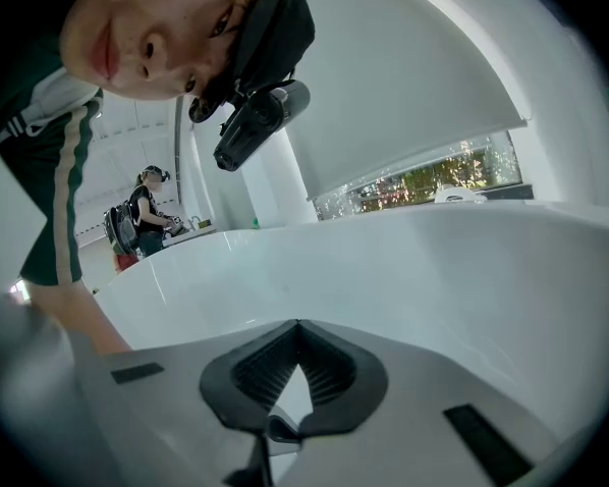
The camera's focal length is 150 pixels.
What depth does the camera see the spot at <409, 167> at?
about 38.6 cm
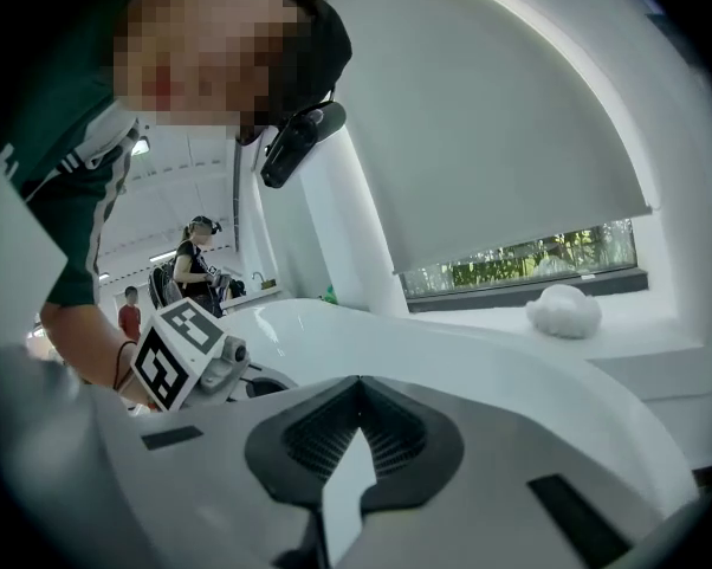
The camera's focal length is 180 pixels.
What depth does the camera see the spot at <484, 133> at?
about 31.2 cm
